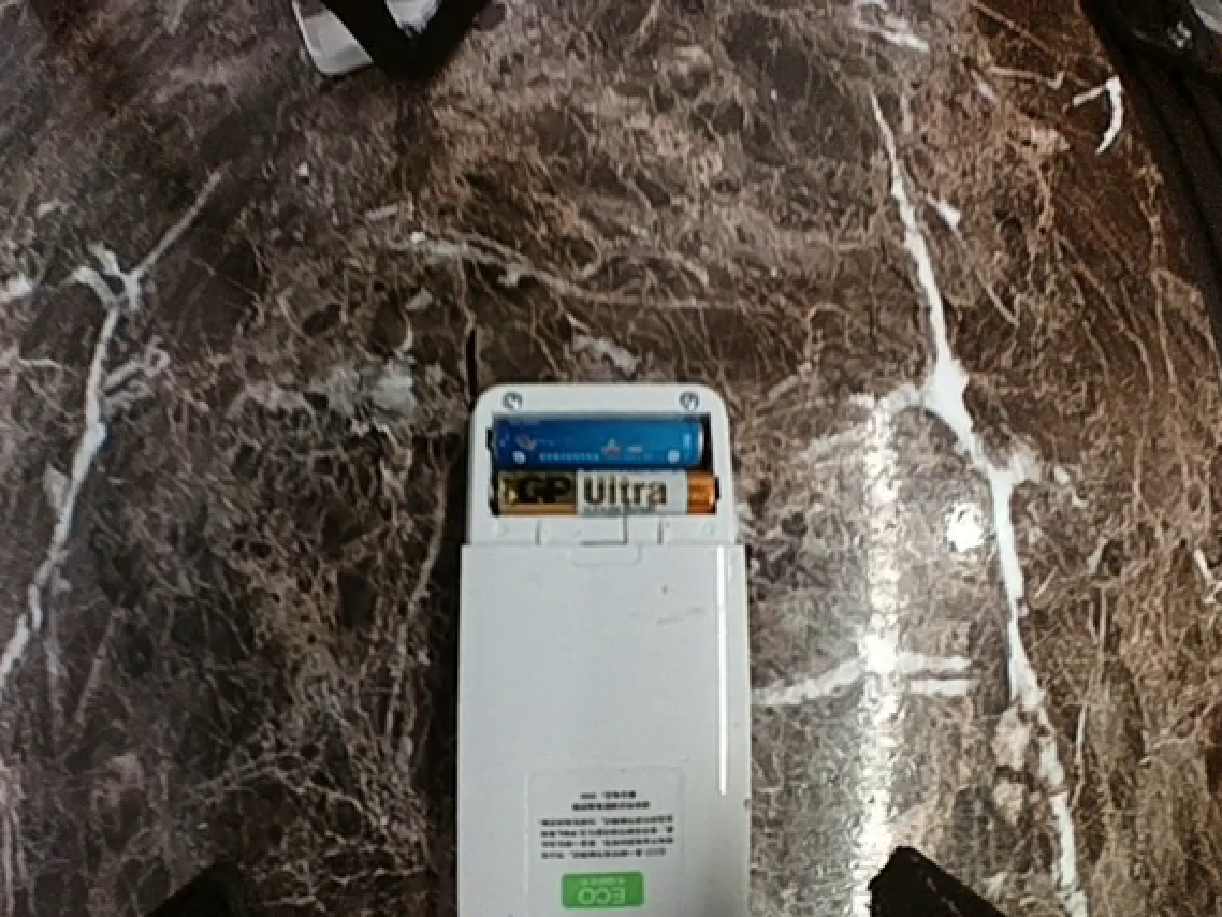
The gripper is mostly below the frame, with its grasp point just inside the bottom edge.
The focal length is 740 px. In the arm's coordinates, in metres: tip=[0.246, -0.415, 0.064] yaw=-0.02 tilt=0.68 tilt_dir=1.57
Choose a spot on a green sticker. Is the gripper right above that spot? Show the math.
Green sticker: at (583, 890)
Spot straight below the gripper: (568, 864)
Gap right in the picture ≈ 0.003 m
Gap up in the picture ≈ -0.005 m
Picture right, in the arm's axes = (cos(yaw), sin(yaw)) = (cos(-0.02), sin(-0.02)) = (1.000, -0.020)
Picture up, in the arm's axes = (-sin(yaw), cos(yaw)) = (0.020, 1.000)
Move = gap right × picture right + gap up × picture up = 0.003 × (1.000, -0.020) + (-0.005) × (0.020, 1.000) = (0.003, -0.005) m
Target = tip + move = (0.246, -0.415) + (0.003, -0.005) = (0.249, -0.420) m
Distance to move = √(0.003² + (-0.005)²) = 0.006 m
Lined up (within 0.02 m)? 0.006 < 0.02, so yes
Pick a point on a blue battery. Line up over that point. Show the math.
Blue battery: at (527, 441)
Spot straight below the gripper: (568, 864)
Gap right in the picture ≈ -0.007 m
Gap up in the picture ≈ 0.082 m
Picture right, in the arm's axes = (cos(yaw), sin(yaw)) = (cos(-0.02), sin(-0.02)) = (1.000, -0.020)
Picture up, in the arm's axes = (-sin(yaw), cos(yaw)) = (0.020, 1.000)
Move = gap right × picture right + gap up × picture up = -0.007 × (1.000, -0.020) + 0.082 × (0.020, 1.000) = (-0.005, 0.082) m
Target = tip + move = (0.246, -0.415) + (-0.005, 0.082) = (0.241, -0.333) m
Distance to move = √((-0.005)² + 0.082²) = 0.082 m
Already lined up (within 0.02 m)? 0.082 ≥ 0.02, so no
